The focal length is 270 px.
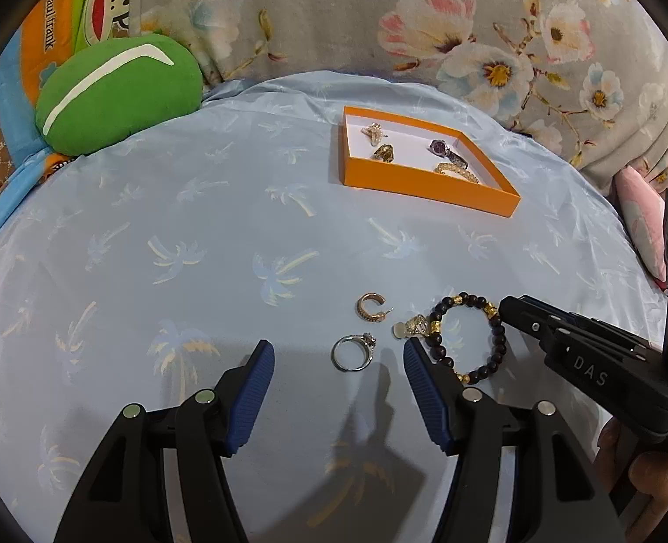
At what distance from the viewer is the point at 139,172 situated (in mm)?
236

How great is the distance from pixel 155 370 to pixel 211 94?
0.573m

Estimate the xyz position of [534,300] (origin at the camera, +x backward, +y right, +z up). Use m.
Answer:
(-0.152, 0.143, -0.021)

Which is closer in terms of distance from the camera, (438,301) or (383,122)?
(438,301)

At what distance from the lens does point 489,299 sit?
17.8 centimetres

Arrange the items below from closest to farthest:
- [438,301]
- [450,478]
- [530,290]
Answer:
[450,478]
[438,301]
[530,290]

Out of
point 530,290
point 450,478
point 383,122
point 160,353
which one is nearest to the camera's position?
point 450,478

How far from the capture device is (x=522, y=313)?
0.139 m

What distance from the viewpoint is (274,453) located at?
98mm

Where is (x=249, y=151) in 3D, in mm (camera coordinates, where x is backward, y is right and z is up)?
(-285, -101, 142)

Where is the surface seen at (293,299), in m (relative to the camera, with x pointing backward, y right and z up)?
(-0.157, -0.024, -0.016)

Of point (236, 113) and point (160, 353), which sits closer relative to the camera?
point (160, 353)

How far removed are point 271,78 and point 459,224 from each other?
0.483 meters

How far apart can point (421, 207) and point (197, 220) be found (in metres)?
0.204

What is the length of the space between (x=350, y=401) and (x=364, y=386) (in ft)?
0.036

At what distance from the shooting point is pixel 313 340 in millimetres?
140

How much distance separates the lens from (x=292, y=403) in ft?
0.381

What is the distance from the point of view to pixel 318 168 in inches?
10.69

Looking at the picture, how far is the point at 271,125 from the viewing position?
337mm

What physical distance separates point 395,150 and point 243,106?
0.847ft

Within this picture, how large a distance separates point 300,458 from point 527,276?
0.779ft

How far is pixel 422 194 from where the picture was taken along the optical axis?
10.13 inches

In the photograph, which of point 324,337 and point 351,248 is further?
point 351,248
